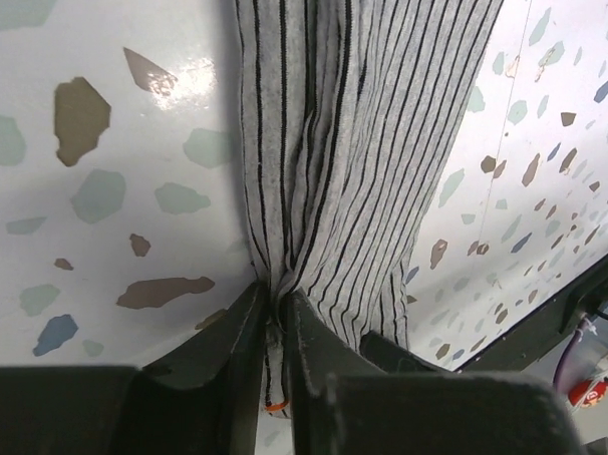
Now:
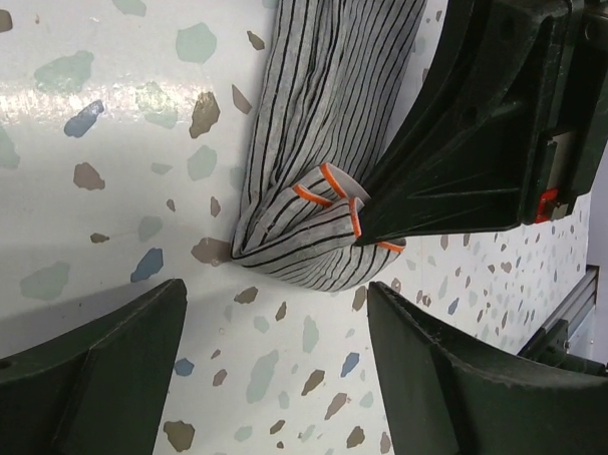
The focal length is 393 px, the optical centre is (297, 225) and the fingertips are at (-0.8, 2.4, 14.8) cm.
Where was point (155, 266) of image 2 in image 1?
[65, 332]
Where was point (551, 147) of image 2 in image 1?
out of view
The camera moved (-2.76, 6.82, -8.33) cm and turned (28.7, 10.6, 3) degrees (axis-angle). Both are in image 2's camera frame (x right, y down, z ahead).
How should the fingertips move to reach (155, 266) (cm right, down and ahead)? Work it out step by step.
In image 1: (65, 332)
Lens distortion: small
Corrected for the turn = (65, 332) rotated by (-28.7, -10.6, -3) degrees = (-157, 683)
Disparity in y = 683 - 266 = 417 px
Pixels from centre = 683 - 225 = 458 px
Depth = (focal length × move down - pixels from centre × move ahead) / disparity = (393 × 6.82 - 458 × (-8.33)) / 417 = (2680.26 - (-3815.14)) / 417 = 6495.4 / 417 = 15.6 cm
Right of the camera = (x - centre x) × depth / focal length = (155 - 297) × 15.6 / 393 = -5.6 cm
Down from the camera = (y - centre y) × depth / focal length = (266 - 225) × 15.6 / 393 = 1.6 cm
Offset = (right, down, depth) - fingertips = (-5.6, 1.6, 15.6) - (-0.8, 2.4, 14.8) = (-4.8, -0.8, 0.8) cm
If I closed now, would that point be between the fingertips? maybe
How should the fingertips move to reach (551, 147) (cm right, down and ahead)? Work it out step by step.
In image 1: out of view, so can't triangulate
Depth ≈ 15.5 cm
Right of the camera ≈ 10.2 cm
Down from the camera ≈ -3.1 cm
Offset = (right, down, depth) - fingertips = (10.2, -3.1, 15.5) - (-0.8, 2.4, 14.8) = (11.0, -5.5, 0.7) cm
If I closed now, would that point be between the fingertips? no
